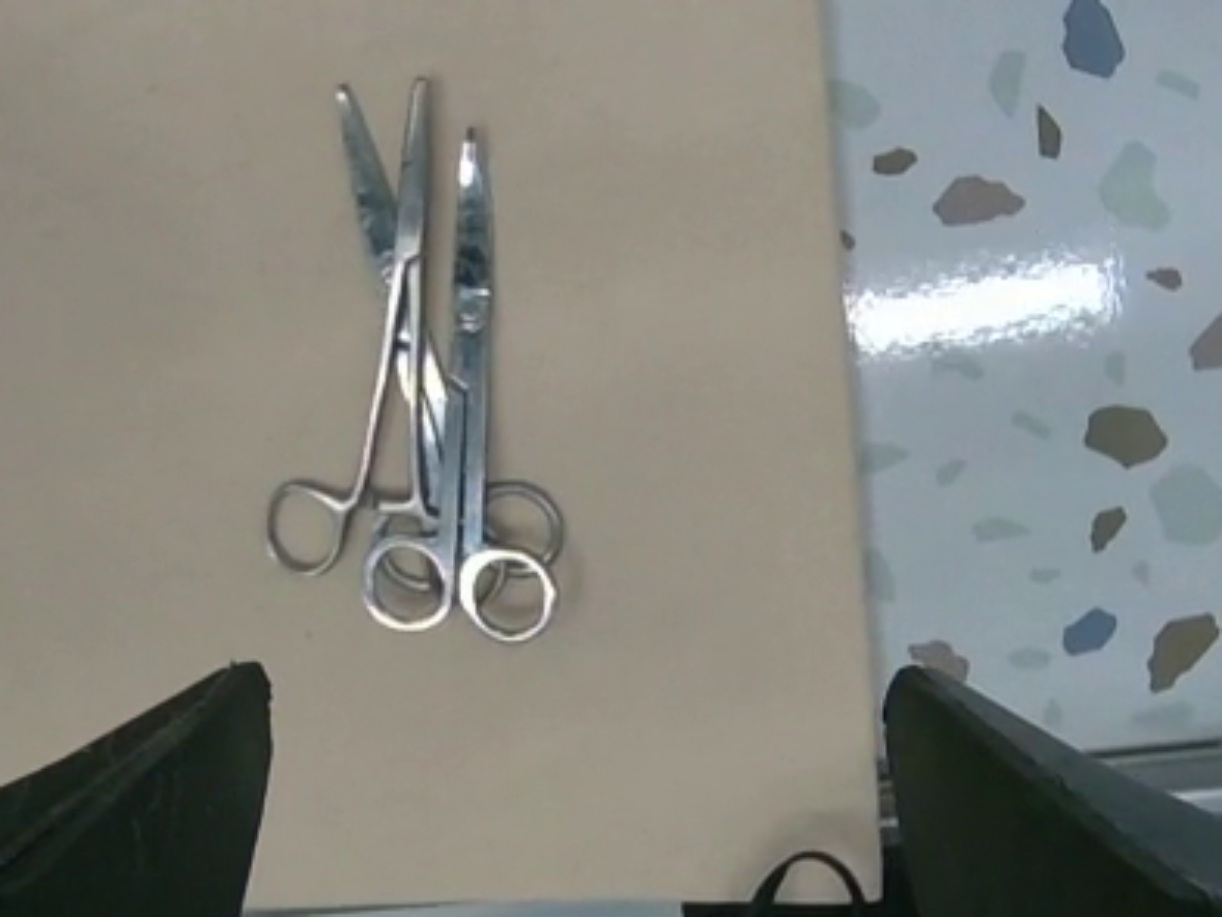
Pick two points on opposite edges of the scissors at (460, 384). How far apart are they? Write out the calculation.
True span ≈ 12.1 cm
Endpoints: (460, 163), (460, 607)
Apparent span = 607 − 163 = 444 px
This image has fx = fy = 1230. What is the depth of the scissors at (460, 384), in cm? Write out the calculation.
Distance = focal length × true span ÷ apparent span = 1230 × 12.1 ÷ 444 = 33.5 cm
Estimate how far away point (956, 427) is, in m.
0.323
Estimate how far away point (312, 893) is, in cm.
39.9
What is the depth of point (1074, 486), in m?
0.326
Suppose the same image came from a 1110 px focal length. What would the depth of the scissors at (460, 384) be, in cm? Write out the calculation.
Distance = focal length × true span ÷ apparent span = 1110 × 12.1 ÷ 444 = 30.2 cm
